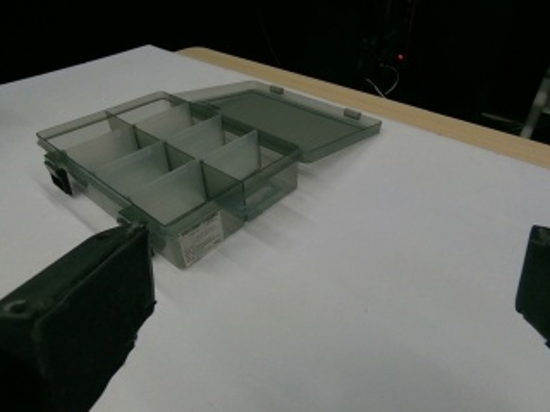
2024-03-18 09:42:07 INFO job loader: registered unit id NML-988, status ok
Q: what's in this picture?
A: an open, translucent grey organizer box on a white tabletop, seen between two dark gripper fingers.
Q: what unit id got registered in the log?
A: the registered unit id is NML-988.
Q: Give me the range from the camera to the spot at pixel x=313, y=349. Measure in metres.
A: 0.207 m
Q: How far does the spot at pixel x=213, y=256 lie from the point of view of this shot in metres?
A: 0.269 m
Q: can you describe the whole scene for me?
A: a see-through grey plastic box with several compartments sits open on a white surface, with its lid folded back. two dark gripper fingers show at the left and right edges. there's a strip of light wood along the far edge and the background is very dark.
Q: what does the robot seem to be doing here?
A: it looks like the gripper is open near a compartment box, maybe about to handle it or put something in it.
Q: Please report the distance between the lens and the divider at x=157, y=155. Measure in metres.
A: 0.320 m
